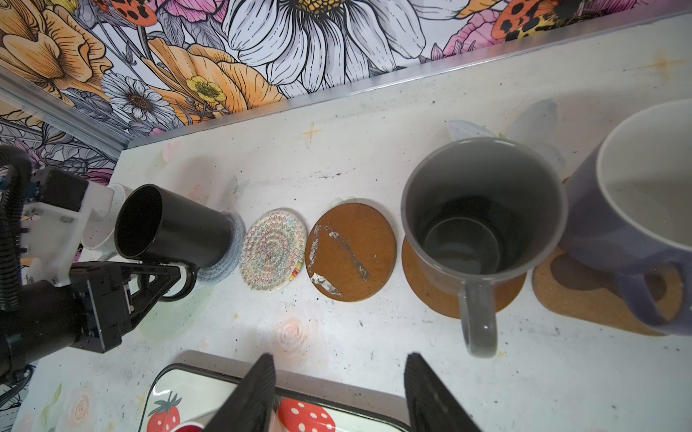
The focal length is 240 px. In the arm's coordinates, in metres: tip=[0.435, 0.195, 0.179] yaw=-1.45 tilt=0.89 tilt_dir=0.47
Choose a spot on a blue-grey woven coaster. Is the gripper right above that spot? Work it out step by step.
Blue-grey woven coaster: at (221, 268)
Spot straight below the gripper: (400, 340)
Offset right in the image ≈ -0.243 m
Offset up in the image ≈ 0.085 m
Image right, in the arm's axes = (cos(yaw), sin(yaw)) = (cos(-1.45), sin(-1.45)) = (0.121, -0.993)
Image up, in the arm's axes = (-sin(yaw), cos(yaw)) = (0.993, 0.121)
Move = offset right × image right + offset up × image up = -0.243 × (0.121, -0.993) + 0.085 × (0.993, 0.121) = (0.055, 0.252) m
Target = tip + move = (0.435, 0.195) + (0.055, 0.252) = (0.490, 0.447) m
Length of the move = √(0.055² + 0.252²) = 0.258 m
Lined up (within 0.02 m)? 0.258 ≥ 0.02, so no
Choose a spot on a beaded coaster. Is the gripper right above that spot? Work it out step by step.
Beaded coaster: at (273, 250)
Spot straight below the gripper: (400, 340)
Offset right in the image ≈ -0.157 m
Offset up in the image ≈ 0.101 m
Image right, in the arm's axes = (cos(yaw), sin(yaw)) = (cos(-1.45), sin(-1.45)) = (0.121, -0.993)
Image up, in the arm's axes = (-sin(yaw), cos(yaw)) = (0.993, 0.121)
Move = offset right × image right + offset up × image up = -0.157 × (0.121, -0.993) + 0.101 × (0.993, 0.121) = (0.081, 0.168) m
Target = tip + move = (0.435, 0.195) + (0.081, 0.168) = (0.516, 0.363) m
Length of the move = √(0.081² + 0.168²) = 0.187 m
Lined up (within 0.02 m)? 0.187 ≥ 0.02, so no
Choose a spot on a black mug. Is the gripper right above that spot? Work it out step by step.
Black mug: at (176, 224)
Spot straight below the gripper: (400, 340)
Offset right in the image ≈ -0.227 m
Offset up in the image ≈ 0.114 m
Image right, in the arm's axes = (cos(yaw), sin(yaw)) = (cos(-1.45), sin(-1.45)) = (0.121, -0.993)
Image up, in the arm's axes = (-sin(yaw), cos(yaw)) = (0.993, 0.121)
Move = offset right × image right + offset up × image up = -0.227 × (0.121, -0.993) + 0.114 × (0.993, 0.121) = (0.086, 0.239) m
Target = tip + move = (0.435, 0.195) + (0.086, 0.239) = (0.521, 0.434) m
Length of the move = √(0.086² + 0.239²) = 0.254 m
Lined up (within 0.02 m)? 0.254 ≥ 0.02, so no
